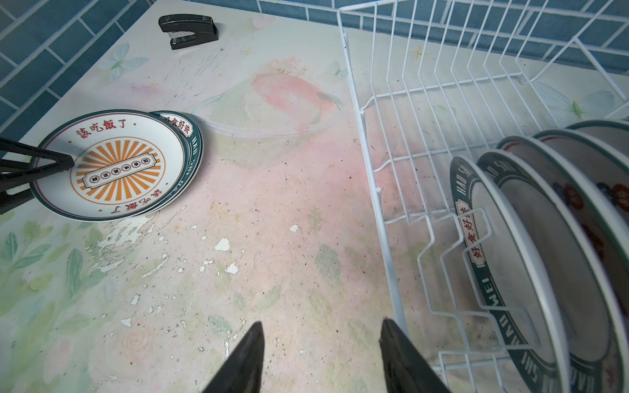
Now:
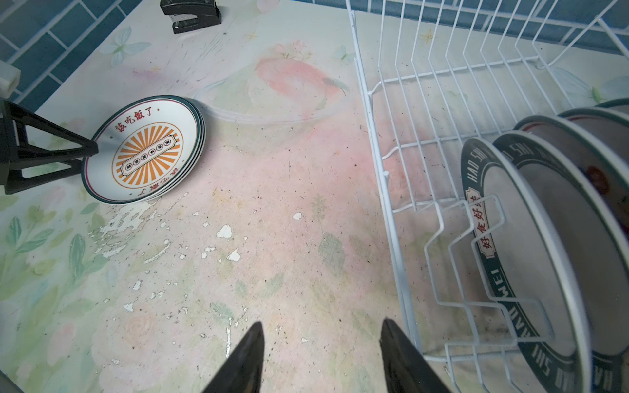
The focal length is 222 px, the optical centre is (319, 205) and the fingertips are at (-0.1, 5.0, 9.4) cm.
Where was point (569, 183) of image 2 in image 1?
[547, 200]
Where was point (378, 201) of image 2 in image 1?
[372, 212]
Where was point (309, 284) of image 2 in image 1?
[306, 295]
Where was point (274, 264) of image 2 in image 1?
[272, 276]
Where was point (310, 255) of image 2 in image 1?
[307, 267]
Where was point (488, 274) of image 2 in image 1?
[480, 283]
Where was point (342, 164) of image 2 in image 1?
[337, 176]
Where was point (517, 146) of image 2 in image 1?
[500, 163]
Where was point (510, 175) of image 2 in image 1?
[490, 193]
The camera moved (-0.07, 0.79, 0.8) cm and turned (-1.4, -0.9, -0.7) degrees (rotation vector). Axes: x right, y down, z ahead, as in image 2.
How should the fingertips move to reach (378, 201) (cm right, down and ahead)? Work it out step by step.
Match in image 1: (372, 212)
Lens distortion: small
With the camera's turn undone = (372, 212) rotated by (1.4, 0.9, 0.7) degrees = (376, 207)
Shift in y = 207 - 201 = 6 px, too small to triangulate
Depth by eye ≈ 29.4 cm
Right of the camera = (x - centre x) · depth / focal length = (378 - 319) · 29.4 / 222 = 7.8 cm
Down from the camera = (y - centre y) · depth / focal length = (201 - 205) · 29.4 / 222 = -0.5 cm
From the fingertips = (right, down, depth) - fingertips = (7.8, -0.5, 29.4) - (-0.1, 5.0, 9.4) = (7.9, -5.5, 20.0) cm
Would closing now pinch that exact spot? no
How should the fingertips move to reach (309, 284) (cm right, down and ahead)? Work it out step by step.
Match in image 1: (306, 295)
Lens distortion: small
With the camera's turn undone = (306, 295) rotated by (1.4, 0.9, 0.7) degrees = (309, 289)
Shift in y = 289 - 284 = 5 px, too small to triangulate
Depth by eye ≈ 26.8 cm
Right of the camera ≈ -1.2 cm
Down from the camera ≈ 8.9 cm
From the fingertips = (right, down, depth) - fingertips = (-1.2, 8.9, 26.8) - (-0.1, 5.0, 9.4) = (-1.1, 3.9, 17.4) cm
Would closing now pinch that exact spot? no
